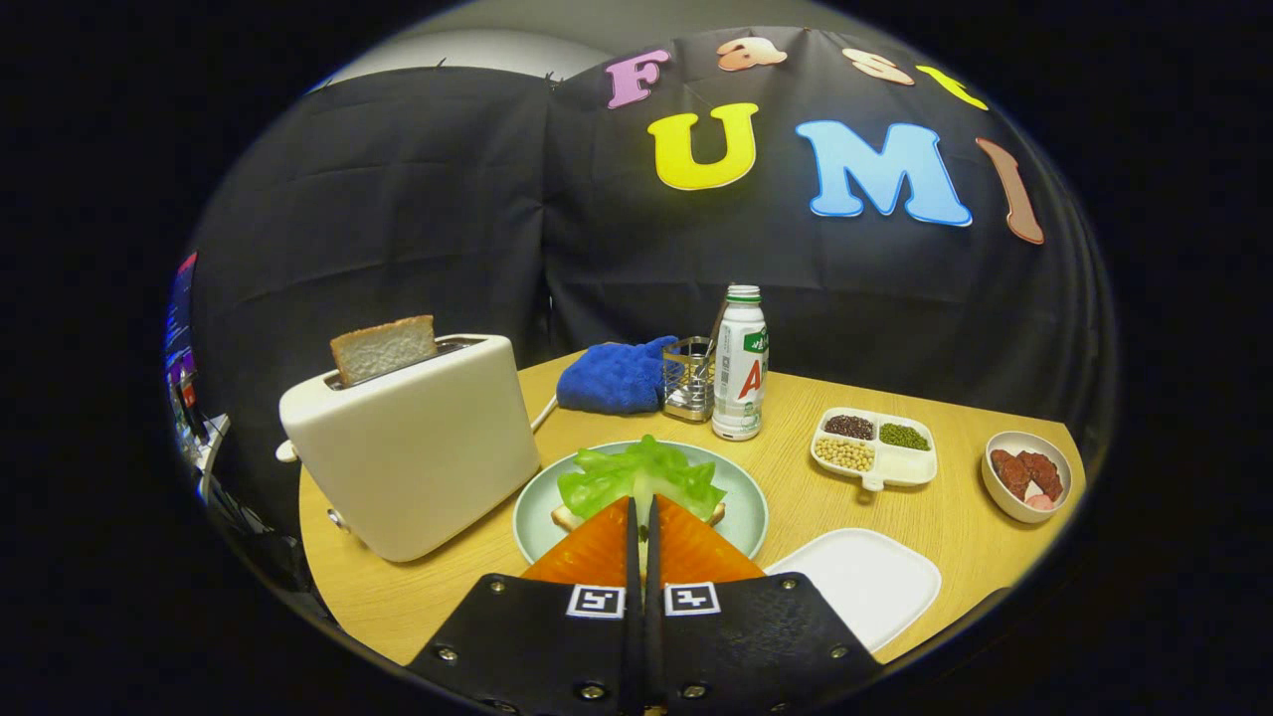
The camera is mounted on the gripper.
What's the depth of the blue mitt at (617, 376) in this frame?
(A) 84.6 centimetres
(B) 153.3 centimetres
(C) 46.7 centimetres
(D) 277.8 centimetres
(C)
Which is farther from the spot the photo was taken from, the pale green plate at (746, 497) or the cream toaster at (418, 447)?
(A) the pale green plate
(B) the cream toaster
(A)
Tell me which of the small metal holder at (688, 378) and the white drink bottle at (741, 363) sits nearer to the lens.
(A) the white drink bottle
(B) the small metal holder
(A)
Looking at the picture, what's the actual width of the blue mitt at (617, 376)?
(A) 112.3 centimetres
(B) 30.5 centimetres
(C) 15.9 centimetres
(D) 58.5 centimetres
(C)
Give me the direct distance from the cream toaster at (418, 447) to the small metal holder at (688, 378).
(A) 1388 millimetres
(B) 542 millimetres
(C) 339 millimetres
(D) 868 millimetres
(C)
